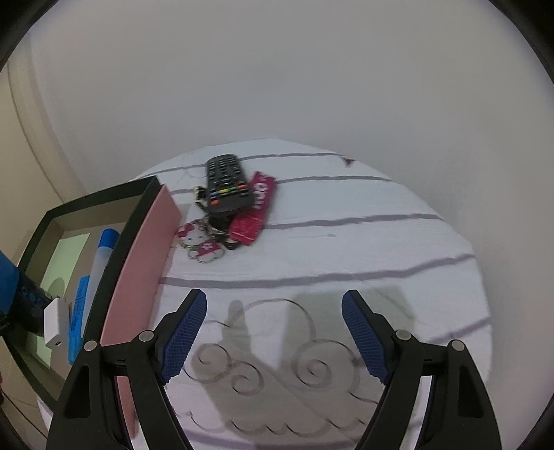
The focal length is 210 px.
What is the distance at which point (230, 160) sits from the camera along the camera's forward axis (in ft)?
0.78

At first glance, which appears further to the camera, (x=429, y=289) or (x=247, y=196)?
(x=247, y=196)

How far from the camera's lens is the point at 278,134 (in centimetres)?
33.4

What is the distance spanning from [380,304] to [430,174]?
31.5cm

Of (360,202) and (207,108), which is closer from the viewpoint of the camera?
(360,202)

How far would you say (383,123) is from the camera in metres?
0.28

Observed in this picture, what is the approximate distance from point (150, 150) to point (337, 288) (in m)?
0.45

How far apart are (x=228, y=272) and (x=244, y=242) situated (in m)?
0.03

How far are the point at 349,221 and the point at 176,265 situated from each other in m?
0.17

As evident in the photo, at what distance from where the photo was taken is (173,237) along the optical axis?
0.20 m

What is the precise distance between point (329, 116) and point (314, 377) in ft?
1.07

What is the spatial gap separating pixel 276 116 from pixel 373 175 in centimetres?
17.6

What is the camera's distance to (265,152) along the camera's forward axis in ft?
1.01

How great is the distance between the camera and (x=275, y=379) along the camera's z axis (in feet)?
0.34

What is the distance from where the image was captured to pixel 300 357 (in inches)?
4.46

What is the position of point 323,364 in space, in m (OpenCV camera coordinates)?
(0.030, 0.085, 0.109)

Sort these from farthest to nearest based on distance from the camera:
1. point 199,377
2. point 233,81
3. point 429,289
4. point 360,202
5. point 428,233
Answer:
1. point 233,81
2. point 360,202
3. point 428,233
4. point 429,289
5. point 199,377

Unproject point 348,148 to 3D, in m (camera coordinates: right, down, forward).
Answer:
(0.119, -0.127, 0.325)

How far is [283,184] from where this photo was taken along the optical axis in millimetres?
250

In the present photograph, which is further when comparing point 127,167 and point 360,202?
point 127,167

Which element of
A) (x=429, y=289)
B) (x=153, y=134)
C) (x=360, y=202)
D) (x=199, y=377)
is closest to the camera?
(x=199, y=377)

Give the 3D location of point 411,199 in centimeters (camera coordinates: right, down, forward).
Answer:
(15.7, -3.1, 21.1)

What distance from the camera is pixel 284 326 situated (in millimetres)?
128
